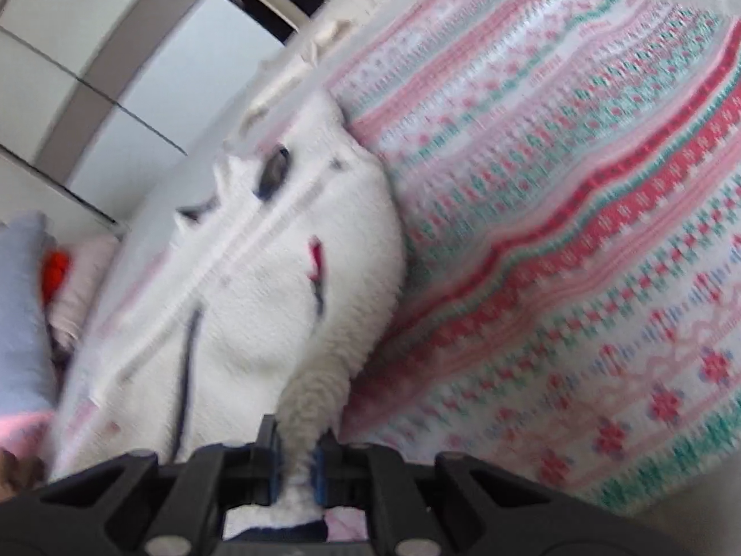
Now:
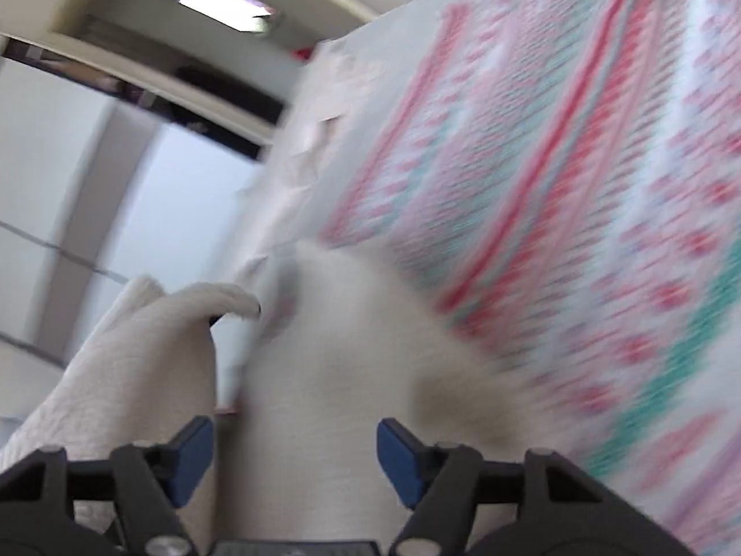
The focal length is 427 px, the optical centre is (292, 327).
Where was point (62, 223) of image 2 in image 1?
[92, 58]
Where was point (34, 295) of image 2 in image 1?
[49, 118]
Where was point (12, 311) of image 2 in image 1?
[25, 132]
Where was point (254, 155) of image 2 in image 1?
[283, 35]
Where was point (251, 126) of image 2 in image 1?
[286, 10]
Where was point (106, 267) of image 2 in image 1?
[122, 102]
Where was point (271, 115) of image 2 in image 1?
[308, 6]
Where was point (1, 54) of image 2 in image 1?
out of view
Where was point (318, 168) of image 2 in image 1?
[327, 53]
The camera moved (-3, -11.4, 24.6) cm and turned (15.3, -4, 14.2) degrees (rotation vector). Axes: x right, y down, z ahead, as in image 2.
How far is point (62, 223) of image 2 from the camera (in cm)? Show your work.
In image 1: (92, 58)
Lens distortion: too large to triangulate
Estimated depth ~ 197.9 cm
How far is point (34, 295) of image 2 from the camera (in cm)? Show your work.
In image 1: (49, 118)
Lens distortion: too large to triangulate
Estimated depth ~ 215.2 cm
